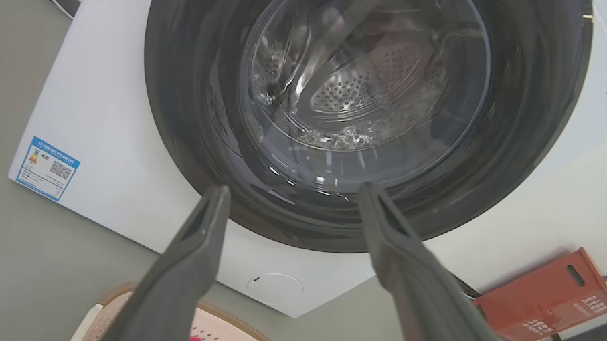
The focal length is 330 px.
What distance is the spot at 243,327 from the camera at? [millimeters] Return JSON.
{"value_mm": 453}
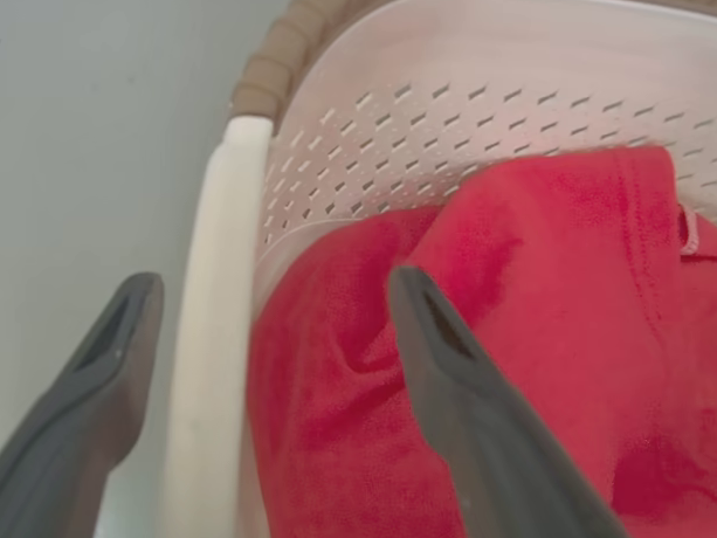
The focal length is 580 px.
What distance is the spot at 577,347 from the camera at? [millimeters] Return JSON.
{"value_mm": 172}
